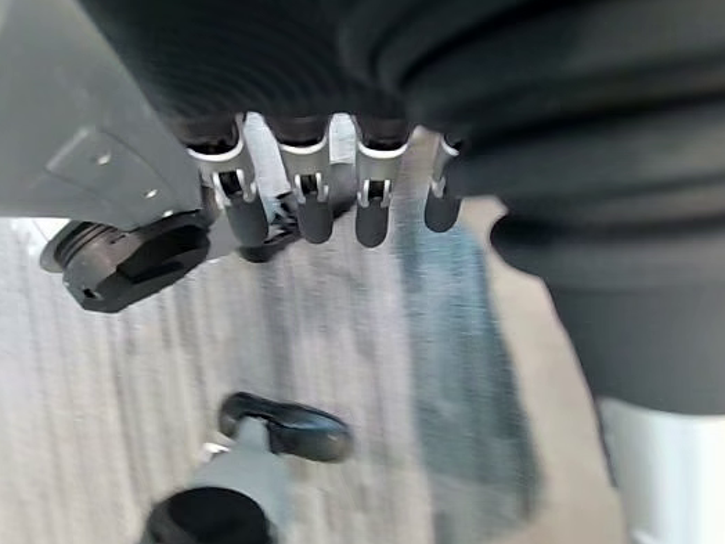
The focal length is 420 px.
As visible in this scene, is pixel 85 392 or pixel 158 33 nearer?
pixel 158 33

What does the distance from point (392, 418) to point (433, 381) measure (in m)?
0.085

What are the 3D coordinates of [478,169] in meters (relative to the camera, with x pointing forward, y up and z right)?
(0.065, 0.016, 0.018)

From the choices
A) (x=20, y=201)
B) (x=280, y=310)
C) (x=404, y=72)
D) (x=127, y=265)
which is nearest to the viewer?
(x=404, y=72)

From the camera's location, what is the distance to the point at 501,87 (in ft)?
0.182

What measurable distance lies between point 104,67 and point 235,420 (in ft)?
1.834

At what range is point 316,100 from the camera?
3.19 inches

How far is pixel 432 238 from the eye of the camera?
2.010 ft

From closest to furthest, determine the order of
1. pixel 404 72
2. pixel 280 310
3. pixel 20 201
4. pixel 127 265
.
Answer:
pixel 404 72 → pixel 20 201 → pixel 127 265 → pixel 280 310

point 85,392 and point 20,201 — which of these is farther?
point 85,392

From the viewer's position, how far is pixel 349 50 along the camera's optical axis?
0.064 meters

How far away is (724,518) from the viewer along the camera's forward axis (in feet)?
0.230

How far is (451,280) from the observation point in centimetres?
61.5

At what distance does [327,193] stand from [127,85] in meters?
0.115

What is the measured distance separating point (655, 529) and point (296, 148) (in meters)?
0.128

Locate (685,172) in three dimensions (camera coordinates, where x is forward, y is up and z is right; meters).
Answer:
(0.049, 0.011, 0.037)

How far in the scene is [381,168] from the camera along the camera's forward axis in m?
0.148

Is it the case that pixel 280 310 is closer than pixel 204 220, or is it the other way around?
pixel 204 220

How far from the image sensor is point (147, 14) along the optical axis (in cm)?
6.3

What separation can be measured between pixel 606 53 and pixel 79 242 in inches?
11.10

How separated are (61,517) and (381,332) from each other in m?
0.611

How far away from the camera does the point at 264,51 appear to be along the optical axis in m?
0.069

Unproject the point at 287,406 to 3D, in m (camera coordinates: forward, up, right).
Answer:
(0.638, -0.207, -0.117)
